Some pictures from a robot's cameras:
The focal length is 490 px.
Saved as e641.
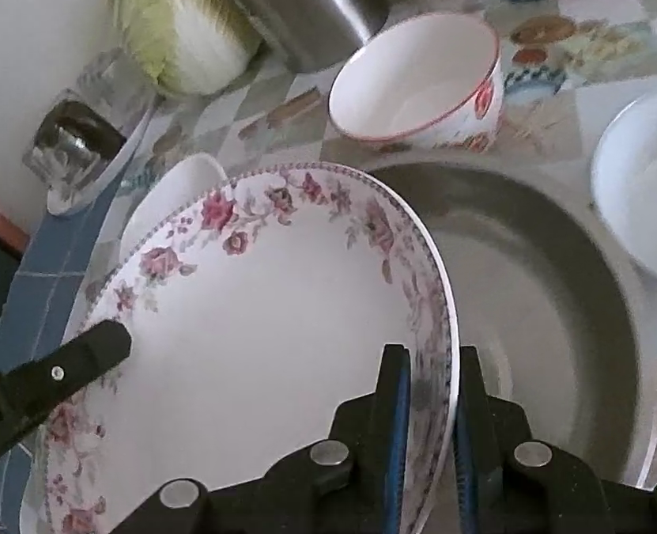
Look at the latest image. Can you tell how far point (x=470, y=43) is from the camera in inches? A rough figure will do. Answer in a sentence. Point (x=470, y=43) has a depth from the camera of 11 inches.
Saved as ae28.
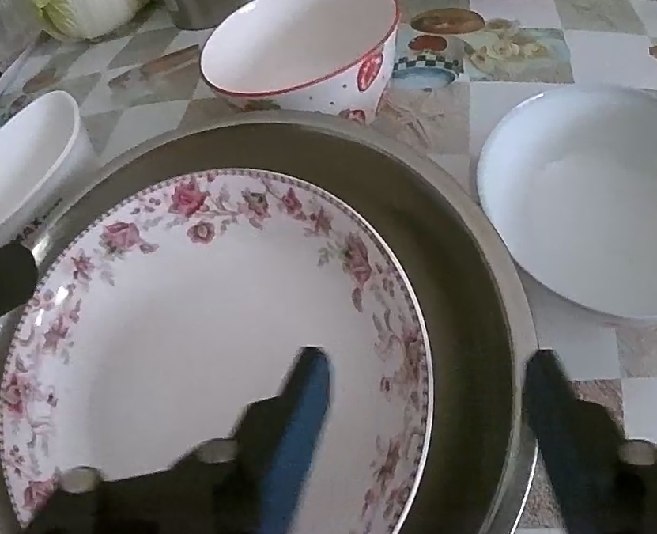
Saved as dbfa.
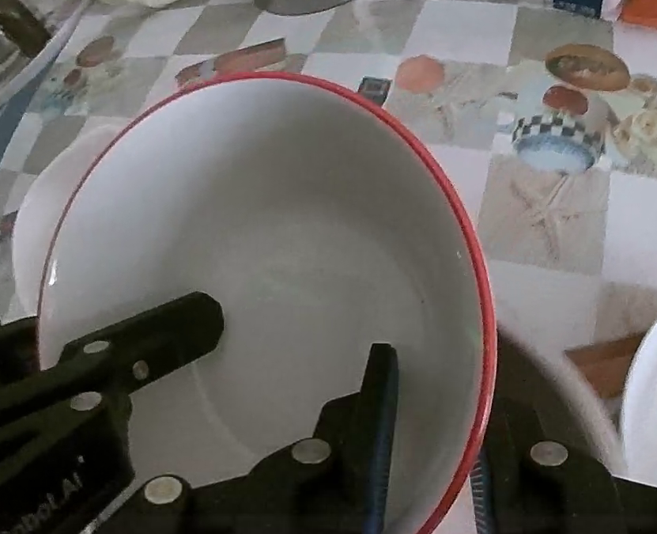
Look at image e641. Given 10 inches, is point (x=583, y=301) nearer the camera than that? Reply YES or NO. YES
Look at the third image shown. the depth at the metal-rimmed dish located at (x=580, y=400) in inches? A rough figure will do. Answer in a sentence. The camera is separated from the metal-rimmed dish located at (x=580, y=400) by 6 inches.
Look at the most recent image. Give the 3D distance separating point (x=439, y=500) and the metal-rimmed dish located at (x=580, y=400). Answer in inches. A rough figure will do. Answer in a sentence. From point (x=439, y=500) to the metal-rimmed dish located at (x=580, y=400) it is 4 inches.
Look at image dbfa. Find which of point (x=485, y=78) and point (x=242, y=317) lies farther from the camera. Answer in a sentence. Of point (x=485, y=78) and point (x=242, y=317), the camera is farther from point (x=485, y=78).
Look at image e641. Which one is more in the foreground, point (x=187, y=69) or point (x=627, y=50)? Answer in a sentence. Weighing point (x=187, y=69) against point (x=627, y=50) for camera distance, the nearer is point (x=627, y=50).
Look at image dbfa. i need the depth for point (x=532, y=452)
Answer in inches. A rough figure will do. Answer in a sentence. The z-distance from the camera to point (x=532, y=452) is 3 inches.
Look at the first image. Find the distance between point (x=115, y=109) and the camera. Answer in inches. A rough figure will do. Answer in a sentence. The distance between the lens and point (x=115, y=109) is 26 inches.
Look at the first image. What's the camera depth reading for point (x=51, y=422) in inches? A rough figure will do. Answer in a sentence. Measured from the camera, point (x=51, y=422) is 7 inches away.
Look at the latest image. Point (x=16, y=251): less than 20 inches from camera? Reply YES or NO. YES
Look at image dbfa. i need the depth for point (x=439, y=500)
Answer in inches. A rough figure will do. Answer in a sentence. The distance between the lens and point (x=439, y=500) is 3 inches.
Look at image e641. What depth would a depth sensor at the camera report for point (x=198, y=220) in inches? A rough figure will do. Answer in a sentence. Measured from the camera, point (x=198, y=220) is 8 inches away.
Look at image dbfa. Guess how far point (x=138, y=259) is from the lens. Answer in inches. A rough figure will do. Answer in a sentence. The z-distance from the camera to point (x=138, y=259) is 5 inches.
